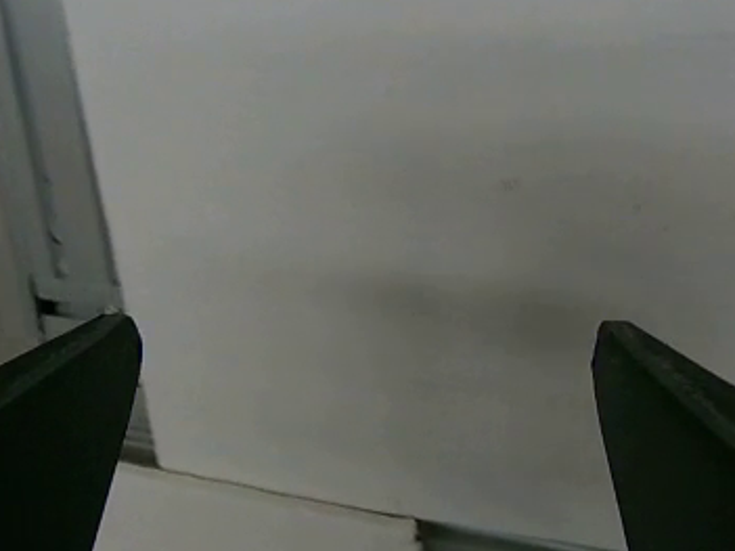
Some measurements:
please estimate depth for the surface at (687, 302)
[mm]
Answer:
241 mm
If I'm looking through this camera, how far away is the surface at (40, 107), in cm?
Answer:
32.6 cm
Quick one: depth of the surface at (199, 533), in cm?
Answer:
35.5 cm
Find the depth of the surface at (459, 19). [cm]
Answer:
23.3 cm
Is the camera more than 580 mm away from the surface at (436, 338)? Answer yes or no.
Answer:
no
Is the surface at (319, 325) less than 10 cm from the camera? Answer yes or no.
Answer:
no
